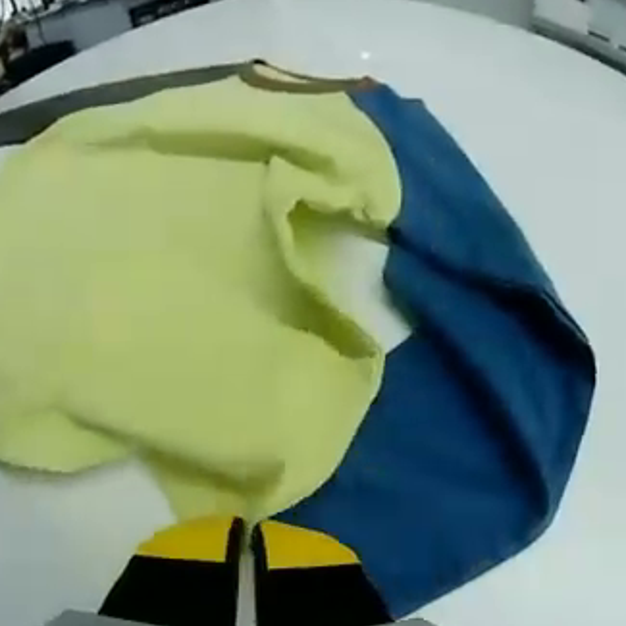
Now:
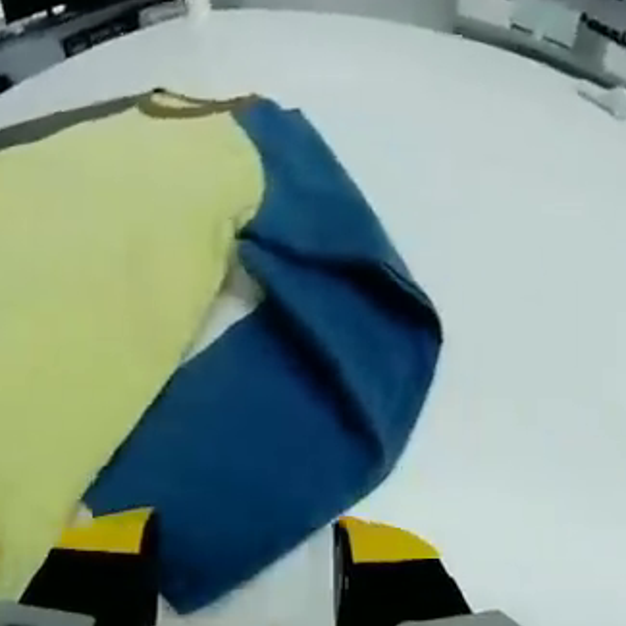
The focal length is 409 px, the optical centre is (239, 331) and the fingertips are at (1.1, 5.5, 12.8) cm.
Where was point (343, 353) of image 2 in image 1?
[509, 390]
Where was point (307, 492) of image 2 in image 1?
[470, 537]
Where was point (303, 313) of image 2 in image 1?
[465, 338]
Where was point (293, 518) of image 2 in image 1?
[456, 562]
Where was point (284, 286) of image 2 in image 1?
[438, 302]
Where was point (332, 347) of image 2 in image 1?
[497, 381]
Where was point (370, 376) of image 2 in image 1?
[537, 419]
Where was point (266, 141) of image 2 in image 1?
[392, 130]
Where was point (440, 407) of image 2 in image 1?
[590, 453]
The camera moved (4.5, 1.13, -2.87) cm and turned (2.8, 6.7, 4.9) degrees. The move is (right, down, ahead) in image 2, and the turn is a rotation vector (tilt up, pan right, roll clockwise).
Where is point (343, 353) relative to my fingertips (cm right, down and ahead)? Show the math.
In image 1: (509, 390)
Lens distortion: too large to triangulate
Depth ≈ 16.9 cm
Right of the camera = (x - centre x) × depth / focal length = (343 - 239) × 16.9 / 409 = 4.3 cm
Down from the camera = (y - centre y) × depth / focal length = (353 - 331) × 16.9 / 409 = 0.9 cm
Offset = (right, down, depth) - fingertips = (4.3, 0.9, 16.9) - (1.1, 5.5, 12.8) = (3.2, -4.6, 4.1) cm
Between the fingers? no
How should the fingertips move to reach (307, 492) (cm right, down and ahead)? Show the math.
In image 1: (470, 537)
Lens distortion: too large to triangulate
Depth ≈ 14.2 cm
Right of the camera ≈ 2.5 cm
Down from the camera ≈ 6.0 cm
Offset = (right, down, depth) - fingertips = (2.5, 6.0, 14.2) - (1.1, 5.5, 12.8) = (1.4, 0.5, 1.4) cm
Between the fingers? maybe
